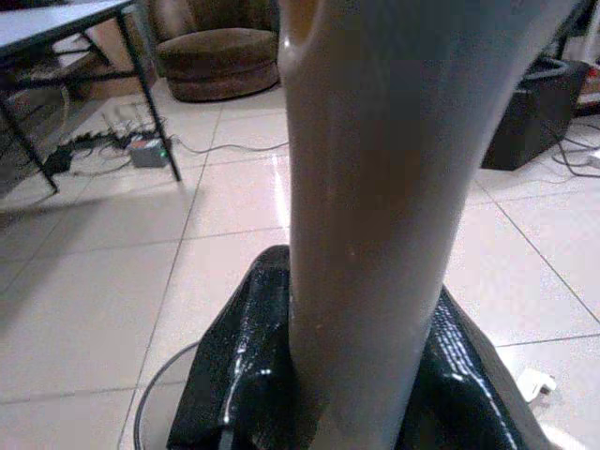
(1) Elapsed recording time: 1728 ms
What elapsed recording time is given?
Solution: 1728 ms
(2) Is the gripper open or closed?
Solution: Can't tell for sure; the pale object blocks the view
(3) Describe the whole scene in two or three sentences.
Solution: A smooth, pale greyish column-like object fills the middle of the view, very close to the camera, with glossy black parts on either side of its lower end. Behind it is a pale tiled floor with a round brown upholstered seat, a table with dark legs, and cables and a power strip on the floor. A black box-like object stands on the right.
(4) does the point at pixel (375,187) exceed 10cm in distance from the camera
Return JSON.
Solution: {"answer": false}
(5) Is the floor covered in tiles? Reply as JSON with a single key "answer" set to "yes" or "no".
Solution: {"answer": "yes"}
